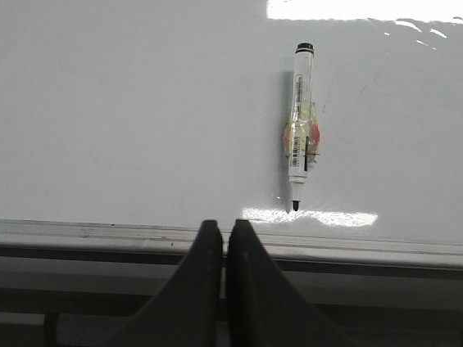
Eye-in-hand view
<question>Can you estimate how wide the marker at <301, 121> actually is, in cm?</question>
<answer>1.6 centimeters.</answer>
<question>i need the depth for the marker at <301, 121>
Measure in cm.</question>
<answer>32.0 centimeters.</answer>
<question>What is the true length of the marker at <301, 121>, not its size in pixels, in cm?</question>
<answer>13.6 centimeters.</answer>
